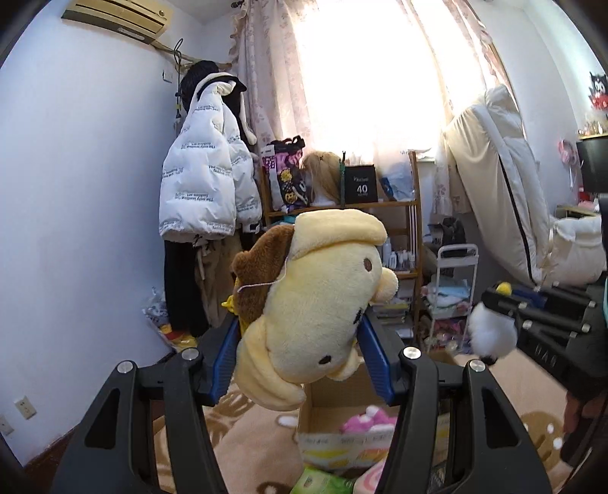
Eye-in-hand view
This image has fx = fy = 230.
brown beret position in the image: (265, 261)
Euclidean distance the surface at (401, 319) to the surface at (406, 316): 3.2 centimeters
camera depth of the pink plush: 26.9 centimeters
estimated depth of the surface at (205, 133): 75.4 centimeters
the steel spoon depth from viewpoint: no steel spoon in view
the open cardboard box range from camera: 33.1 centimeters
